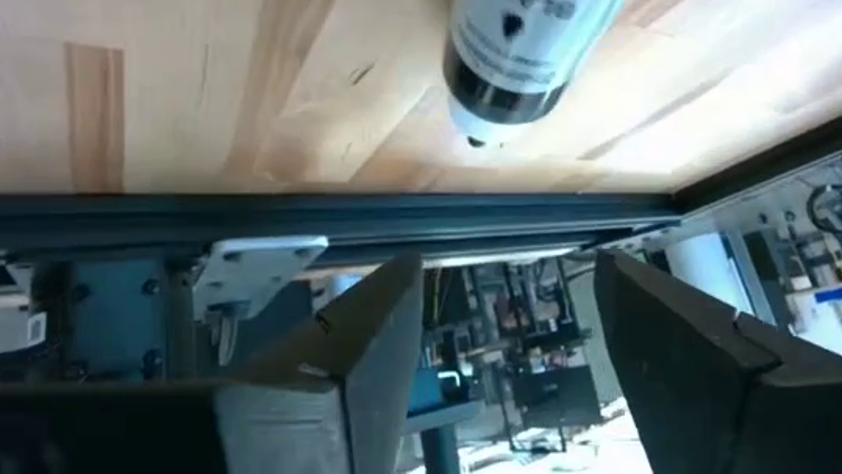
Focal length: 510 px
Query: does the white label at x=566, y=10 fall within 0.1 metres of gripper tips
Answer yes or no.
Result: Yes.
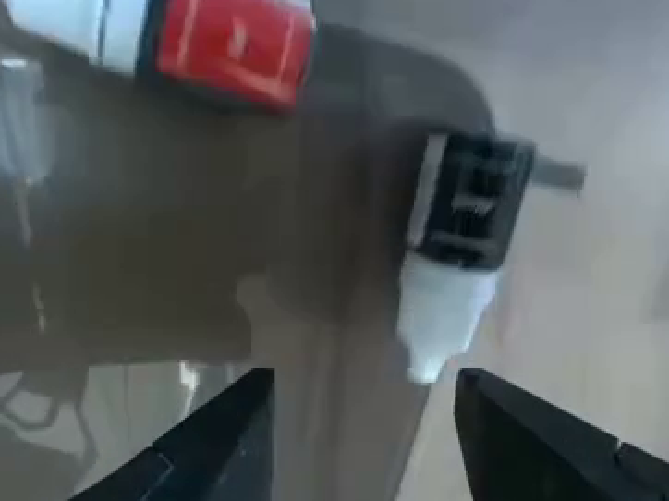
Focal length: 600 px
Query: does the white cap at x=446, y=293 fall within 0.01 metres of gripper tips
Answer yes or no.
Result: No.
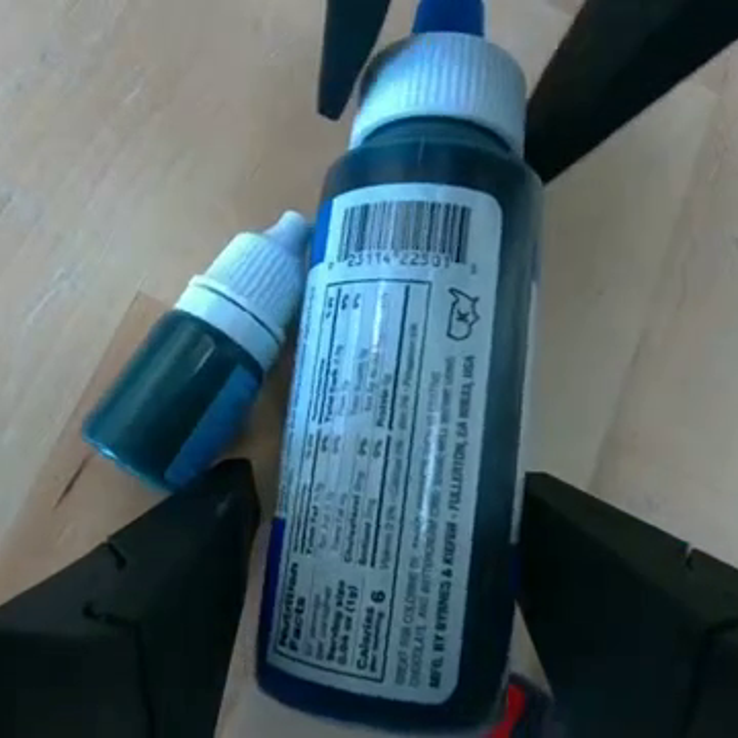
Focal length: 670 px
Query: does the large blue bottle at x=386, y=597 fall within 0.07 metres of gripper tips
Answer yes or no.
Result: Yes.
